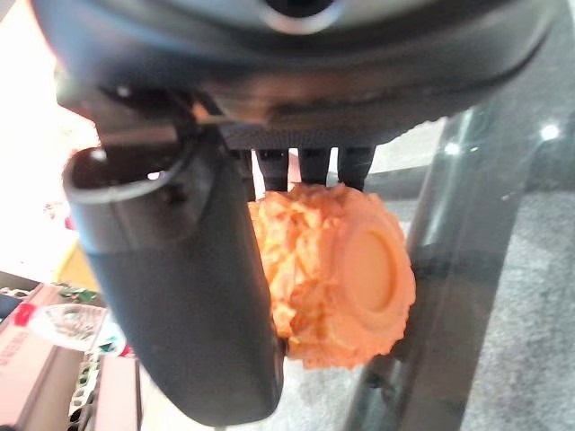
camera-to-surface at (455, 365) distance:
4.9 inches
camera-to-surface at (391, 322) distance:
4.2 inches
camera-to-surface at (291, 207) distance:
4.1 inches
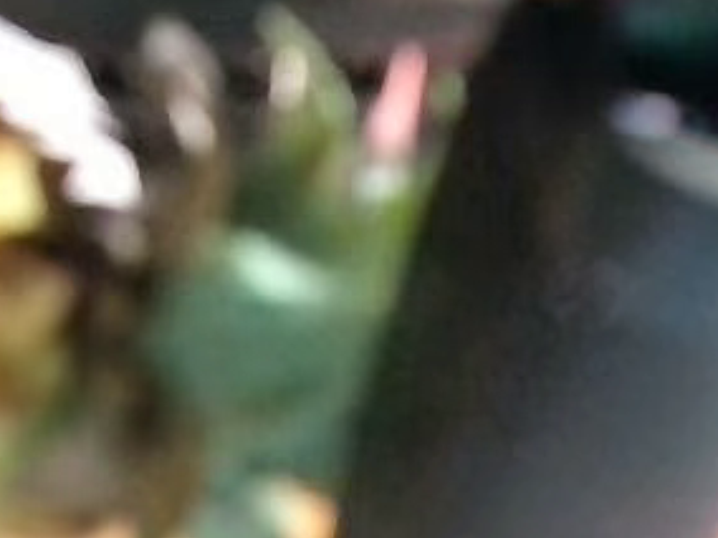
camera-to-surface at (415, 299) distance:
2.5 inches
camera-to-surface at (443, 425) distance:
2.4 inches
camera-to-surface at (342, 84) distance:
3.5 inches
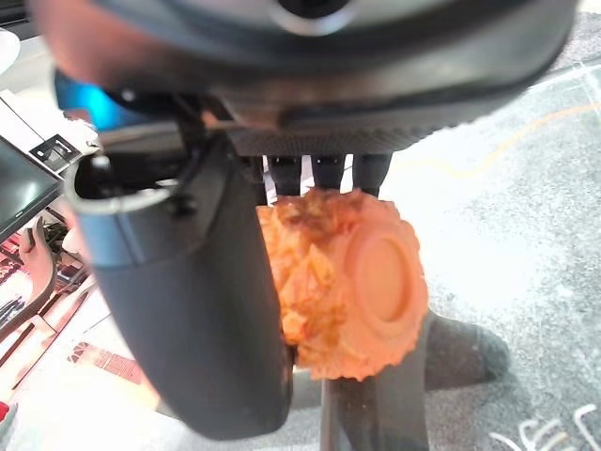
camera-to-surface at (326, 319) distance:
3.5 inches
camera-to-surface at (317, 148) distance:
2.9 inches
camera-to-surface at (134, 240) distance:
1.6 inches
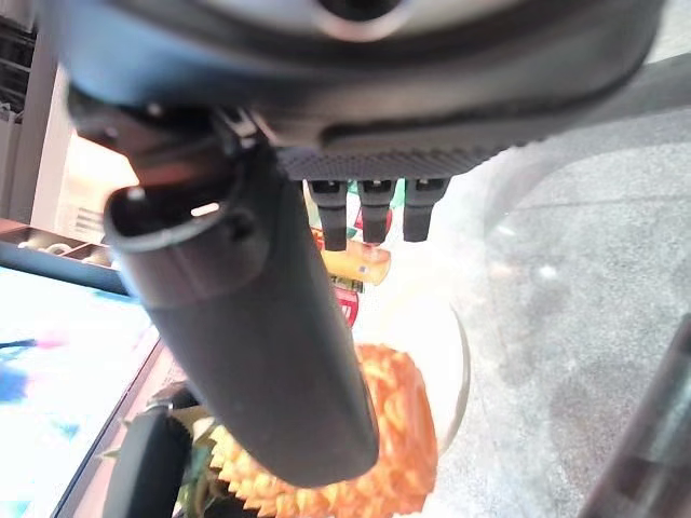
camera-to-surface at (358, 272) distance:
18.5 inches
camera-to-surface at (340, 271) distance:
18.4 inches
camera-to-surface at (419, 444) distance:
5.5 inches
